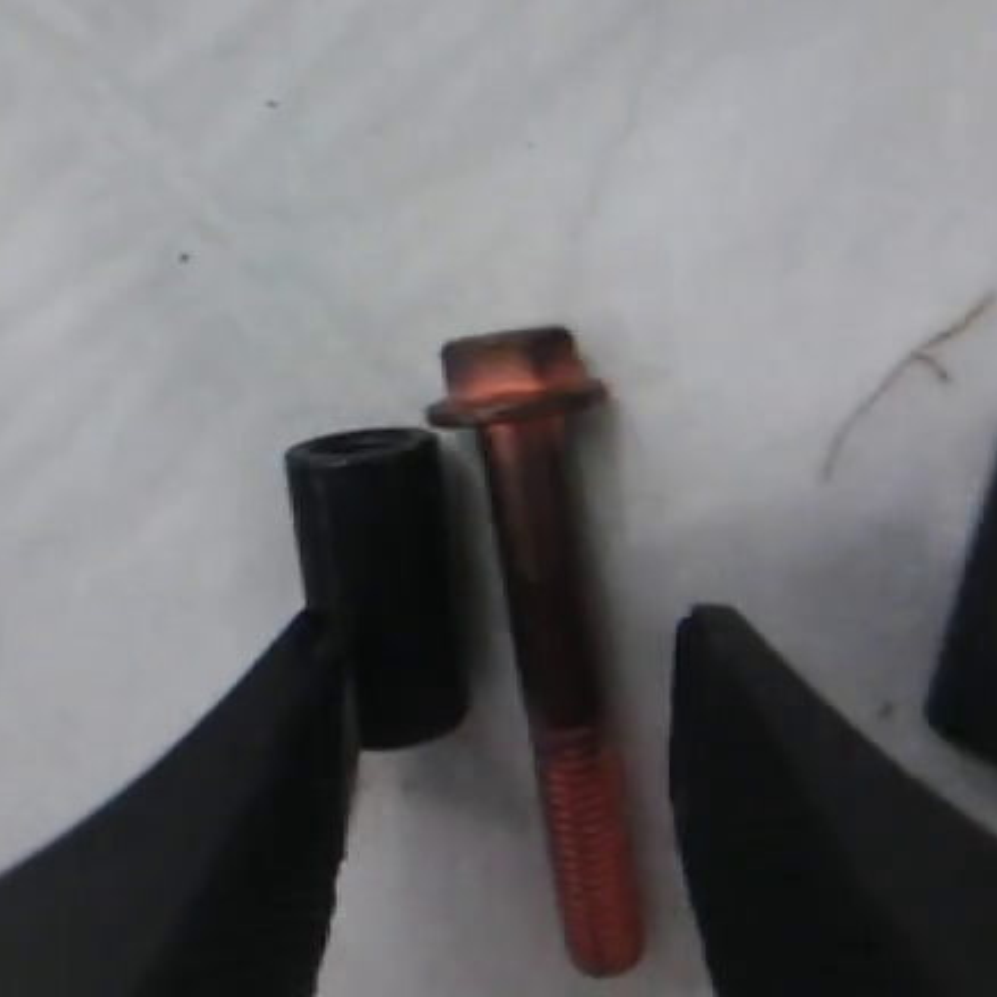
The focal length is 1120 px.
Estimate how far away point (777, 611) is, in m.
0.132
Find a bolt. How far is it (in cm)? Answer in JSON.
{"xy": [549, 658], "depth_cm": 12.6}
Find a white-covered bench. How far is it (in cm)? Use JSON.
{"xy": [39, 178], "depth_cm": 15.2}
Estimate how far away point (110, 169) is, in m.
0.149
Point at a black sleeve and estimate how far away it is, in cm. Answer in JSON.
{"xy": [381, 583], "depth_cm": 12.2}
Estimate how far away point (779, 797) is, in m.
0.085
